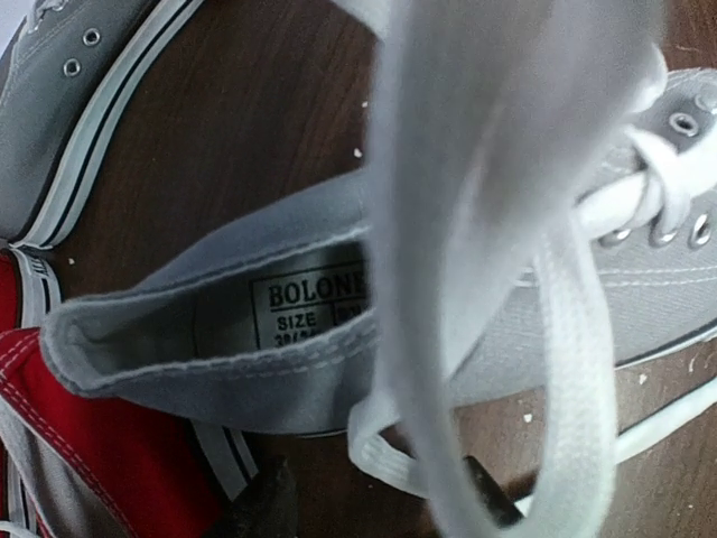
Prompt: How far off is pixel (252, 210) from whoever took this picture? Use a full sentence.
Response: Looking through the camera, pixel (252, 210) is about 0.136 metres away.

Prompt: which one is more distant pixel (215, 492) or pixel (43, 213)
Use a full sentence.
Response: Between pixel (43, 213) and pixel (215, 492), the one that lies farther from the camera is pixel (43, 213).

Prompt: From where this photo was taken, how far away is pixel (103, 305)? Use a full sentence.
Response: The distance from the camera to pixel (103, 305) is 0.061 metres.

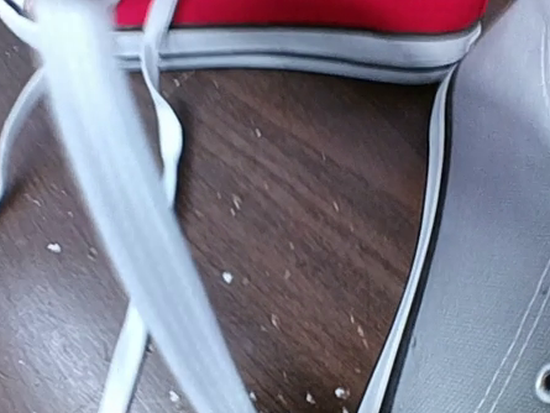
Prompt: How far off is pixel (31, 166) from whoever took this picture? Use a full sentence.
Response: Looking through the camera, pixel (31, 166) is about 0.166 metres away.

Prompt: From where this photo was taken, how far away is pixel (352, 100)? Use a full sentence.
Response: The distance from the camera to pixel (352, 100) is 0.166 metres.

